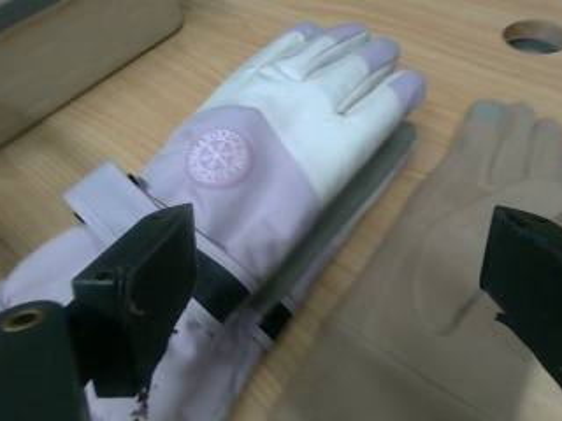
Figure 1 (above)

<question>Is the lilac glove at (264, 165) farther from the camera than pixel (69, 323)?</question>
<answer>yes</answer>
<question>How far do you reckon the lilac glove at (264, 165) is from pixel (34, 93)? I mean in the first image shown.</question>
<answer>Best guess: 25.8 cm.</answer>
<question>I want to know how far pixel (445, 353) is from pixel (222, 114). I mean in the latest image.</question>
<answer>Somewhere around 15.7 cm.</answer>
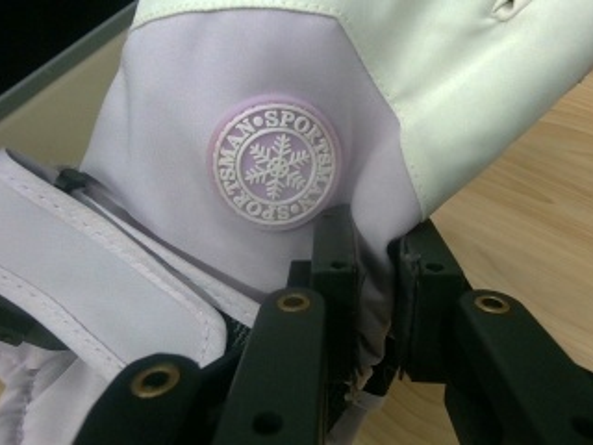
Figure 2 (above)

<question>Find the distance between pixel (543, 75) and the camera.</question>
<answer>Its depth is about 7.7 cm.</answer>
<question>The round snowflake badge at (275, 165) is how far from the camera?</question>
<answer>The depth is 8.9 cm.</answer>
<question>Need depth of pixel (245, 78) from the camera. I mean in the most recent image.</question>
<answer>Roughly 8.6 cm from the viewpoint.</answer>
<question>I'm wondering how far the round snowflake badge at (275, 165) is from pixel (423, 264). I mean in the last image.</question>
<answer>That's roughly 3.8 cm.</answer>
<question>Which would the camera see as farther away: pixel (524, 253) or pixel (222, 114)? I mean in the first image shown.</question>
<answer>Looks like pixel (222, 114).</answer>
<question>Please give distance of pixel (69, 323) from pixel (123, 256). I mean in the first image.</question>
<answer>My estimate is 1.4 cm.</answer>
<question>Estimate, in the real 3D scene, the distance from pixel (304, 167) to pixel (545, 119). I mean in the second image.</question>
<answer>Close to 28.4 cm.</answer>
